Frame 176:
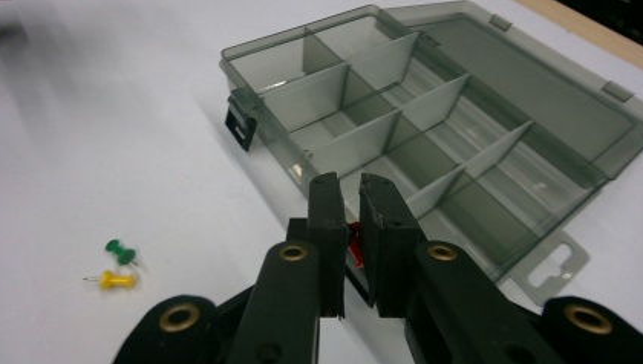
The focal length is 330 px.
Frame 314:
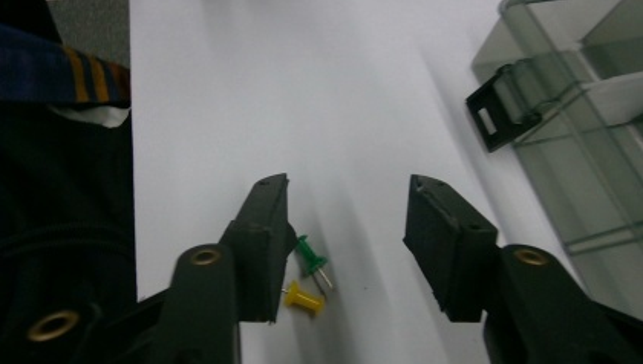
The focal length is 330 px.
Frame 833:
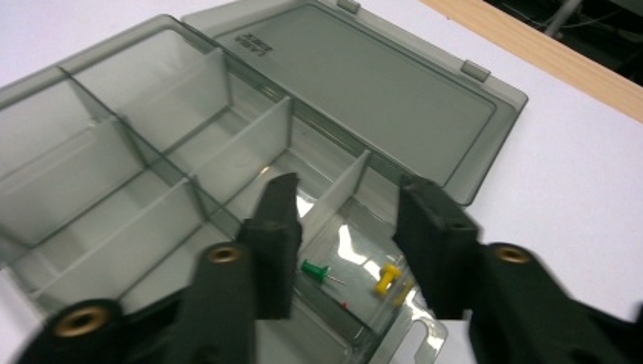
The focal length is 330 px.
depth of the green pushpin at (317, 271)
~6.3 inches
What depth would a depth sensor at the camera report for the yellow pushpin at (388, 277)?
~6.4 inches
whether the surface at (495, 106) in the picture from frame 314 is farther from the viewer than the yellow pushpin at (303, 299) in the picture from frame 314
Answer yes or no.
Yes
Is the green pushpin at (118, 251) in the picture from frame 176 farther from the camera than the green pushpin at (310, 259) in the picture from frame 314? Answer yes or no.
Yes
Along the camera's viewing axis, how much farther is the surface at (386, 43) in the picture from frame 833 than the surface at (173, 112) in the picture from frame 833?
~3.2 inches
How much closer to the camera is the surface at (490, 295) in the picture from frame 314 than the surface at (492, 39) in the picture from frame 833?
9.7 inches
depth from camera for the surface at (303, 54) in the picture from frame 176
~9.5 inches
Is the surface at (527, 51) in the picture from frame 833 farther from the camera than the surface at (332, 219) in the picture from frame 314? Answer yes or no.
Yes
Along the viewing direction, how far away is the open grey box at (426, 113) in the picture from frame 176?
~8.5 inches
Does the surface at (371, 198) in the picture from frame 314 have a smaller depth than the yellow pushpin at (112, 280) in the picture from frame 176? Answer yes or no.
Yes
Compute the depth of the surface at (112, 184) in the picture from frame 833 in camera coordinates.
~6.8 inches
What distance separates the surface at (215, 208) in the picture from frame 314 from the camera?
~5.2 inches
